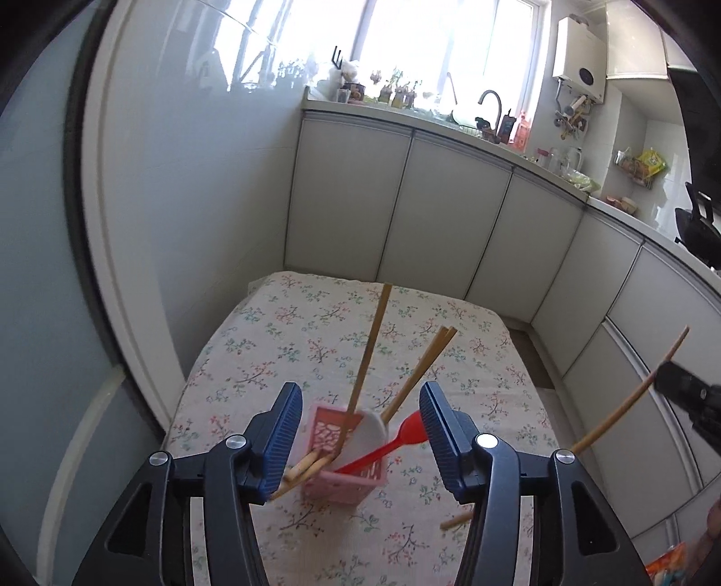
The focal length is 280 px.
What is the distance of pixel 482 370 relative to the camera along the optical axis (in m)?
0.511

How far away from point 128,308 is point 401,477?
1.179ft

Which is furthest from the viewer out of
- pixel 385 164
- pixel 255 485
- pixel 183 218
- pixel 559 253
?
pixel 559 253

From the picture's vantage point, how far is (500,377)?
50.0cm

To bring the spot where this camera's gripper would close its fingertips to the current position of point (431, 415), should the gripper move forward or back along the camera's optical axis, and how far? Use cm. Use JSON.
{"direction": "back", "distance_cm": 3.2}

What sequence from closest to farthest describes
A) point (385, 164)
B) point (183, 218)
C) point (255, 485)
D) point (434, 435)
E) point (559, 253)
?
point (255, 485) < point (434, 435) < point (183, 218) < point (385, 164) < point (559, 253)

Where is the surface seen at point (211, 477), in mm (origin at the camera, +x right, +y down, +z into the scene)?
(-41, 43, 58)

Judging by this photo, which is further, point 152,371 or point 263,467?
point 152,371

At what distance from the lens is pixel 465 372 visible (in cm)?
49.7

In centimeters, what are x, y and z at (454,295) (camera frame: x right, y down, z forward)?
(40.5, -9.6, 117.2)

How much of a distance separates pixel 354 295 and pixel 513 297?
0.889 meters

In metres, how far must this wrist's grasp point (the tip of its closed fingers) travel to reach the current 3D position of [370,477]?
0.168

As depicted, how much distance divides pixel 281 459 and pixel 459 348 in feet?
1.703

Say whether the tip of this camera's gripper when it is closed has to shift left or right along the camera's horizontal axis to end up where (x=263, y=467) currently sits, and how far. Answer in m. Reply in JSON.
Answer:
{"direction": "left", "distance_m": 0.029}

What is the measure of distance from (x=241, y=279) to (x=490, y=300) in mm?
1026

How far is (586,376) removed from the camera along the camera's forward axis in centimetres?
77.3

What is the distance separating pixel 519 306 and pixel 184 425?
52.45 inches

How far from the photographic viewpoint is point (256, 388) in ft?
1.218

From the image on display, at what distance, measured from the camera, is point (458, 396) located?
1.456 ft

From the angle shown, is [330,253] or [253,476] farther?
[330,253]

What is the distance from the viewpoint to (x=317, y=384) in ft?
1.340

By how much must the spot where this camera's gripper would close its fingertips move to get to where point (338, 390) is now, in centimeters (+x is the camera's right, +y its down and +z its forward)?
(-3.6, 7.6, 27.9)

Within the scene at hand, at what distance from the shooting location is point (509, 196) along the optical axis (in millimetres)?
896

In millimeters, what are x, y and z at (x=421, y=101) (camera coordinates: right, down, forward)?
(327, -1193, 1175)

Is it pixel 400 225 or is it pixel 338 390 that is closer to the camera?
pixel 338 390

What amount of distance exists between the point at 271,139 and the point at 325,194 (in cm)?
34.5

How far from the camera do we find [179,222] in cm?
39.4
